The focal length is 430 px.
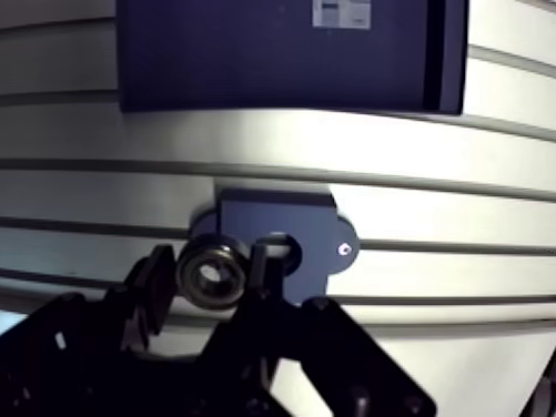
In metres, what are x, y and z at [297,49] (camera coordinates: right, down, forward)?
(0.012, -0.099, 0.250)

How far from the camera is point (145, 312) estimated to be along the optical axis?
0.138 meters

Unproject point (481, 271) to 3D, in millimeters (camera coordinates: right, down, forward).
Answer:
(167, 51, 319)

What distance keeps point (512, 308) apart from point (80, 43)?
1.343 ft

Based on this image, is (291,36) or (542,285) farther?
(542,285)

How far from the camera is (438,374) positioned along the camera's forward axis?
0.347m

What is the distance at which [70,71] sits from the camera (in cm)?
25.6

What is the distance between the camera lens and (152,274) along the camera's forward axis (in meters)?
0.147

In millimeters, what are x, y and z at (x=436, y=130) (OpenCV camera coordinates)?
(109, -54, 276)

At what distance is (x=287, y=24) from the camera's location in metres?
0.244

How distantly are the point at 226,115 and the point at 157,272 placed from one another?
0.147 metres

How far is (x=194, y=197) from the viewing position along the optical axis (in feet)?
0.958

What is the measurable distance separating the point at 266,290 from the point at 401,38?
19.3 centimetres

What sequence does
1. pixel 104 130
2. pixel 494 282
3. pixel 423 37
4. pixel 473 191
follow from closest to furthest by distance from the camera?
1. pixel 423 37
2. pixel 104 130
3. pixel 473 191
4. pixel 494 282

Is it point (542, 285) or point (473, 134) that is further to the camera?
point (542, 285)

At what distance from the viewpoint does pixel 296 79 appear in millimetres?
257

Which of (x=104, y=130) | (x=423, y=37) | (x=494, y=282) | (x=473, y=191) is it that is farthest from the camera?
(x=494, y=282)

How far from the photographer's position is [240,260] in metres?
0.176

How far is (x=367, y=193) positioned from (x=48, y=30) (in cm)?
25.5

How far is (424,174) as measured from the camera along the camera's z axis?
28.7 cm

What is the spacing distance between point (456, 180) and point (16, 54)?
0.332m

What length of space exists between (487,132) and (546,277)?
156 mm
